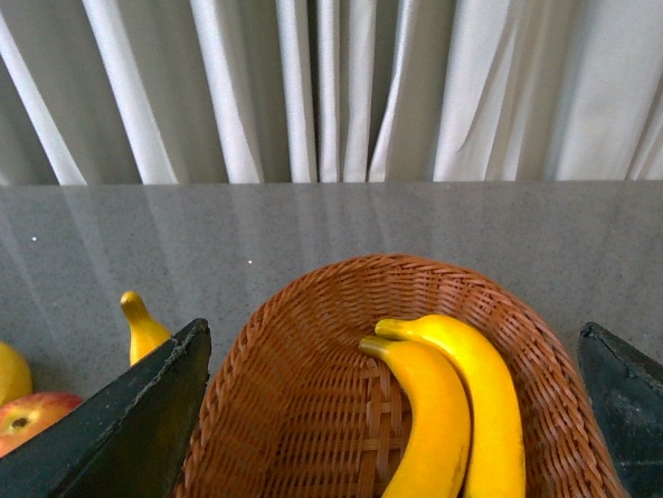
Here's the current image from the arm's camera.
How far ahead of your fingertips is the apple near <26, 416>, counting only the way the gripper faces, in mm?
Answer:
About 107 mm, forward only.
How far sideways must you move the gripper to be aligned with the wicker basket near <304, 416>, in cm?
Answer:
4.8 cm left, more or less.
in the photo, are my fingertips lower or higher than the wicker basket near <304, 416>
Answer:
In the photo, the fingertips appear higher than the wicker basket near <304, 416>.
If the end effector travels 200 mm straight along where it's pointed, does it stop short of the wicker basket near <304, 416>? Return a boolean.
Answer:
False
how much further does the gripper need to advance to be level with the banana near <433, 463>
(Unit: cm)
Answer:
8.0 cm ahead.
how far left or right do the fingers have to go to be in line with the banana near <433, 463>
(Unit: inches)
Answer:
1.4 in right or so.
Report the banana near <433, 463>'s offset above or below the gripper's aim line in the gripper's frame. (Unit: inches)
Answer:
It's 6.8 in down in the gripper's frame.
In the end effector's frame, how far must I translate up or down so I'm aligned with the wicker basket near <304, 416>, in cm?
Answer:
Move the gripper 21.5 cm down.
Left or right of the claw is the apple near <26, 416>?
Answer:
Confirmed: left.
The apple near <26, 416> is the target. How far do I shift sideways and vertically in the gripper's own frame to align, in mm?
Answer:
You'd move 217 mm left and 169 mm down.
